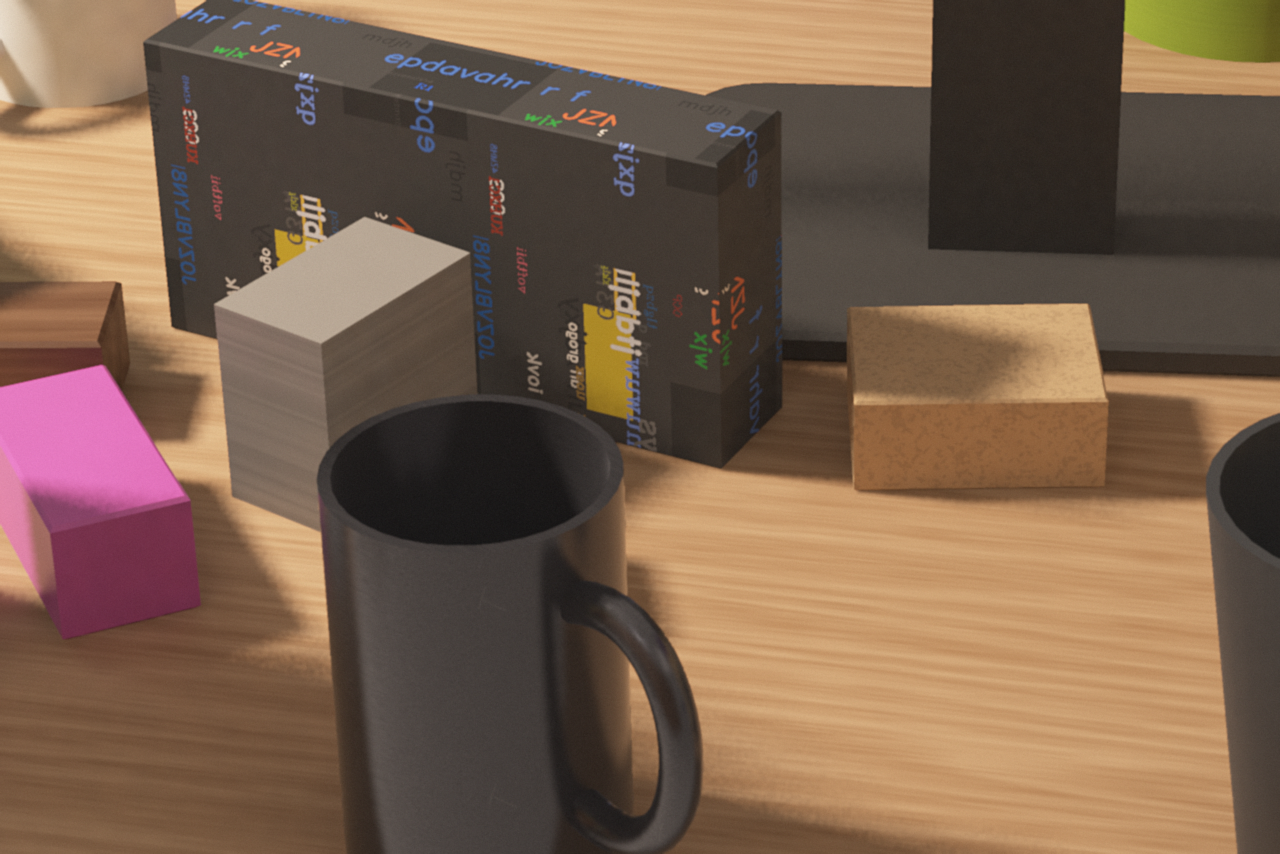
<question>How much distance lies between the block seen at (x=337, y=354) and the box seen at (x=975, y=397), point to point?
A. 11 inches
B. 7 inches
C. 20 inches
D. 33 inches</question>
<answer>B</answer>
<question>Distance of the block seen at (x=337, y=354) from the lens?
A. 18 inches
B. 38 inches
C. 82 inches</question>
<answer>B</answer>
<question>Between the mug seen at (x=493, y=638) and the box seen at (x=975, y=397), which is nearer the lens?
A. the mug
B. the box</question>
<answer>A</answer>
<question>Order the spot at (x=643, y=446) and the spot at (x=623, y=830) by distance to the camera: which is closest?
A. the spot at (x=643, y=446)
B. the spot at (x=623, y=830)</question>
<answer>B</answer>
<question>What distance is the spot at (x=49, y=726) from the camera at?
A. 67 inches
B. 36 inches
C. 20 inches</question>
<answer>B</answer>
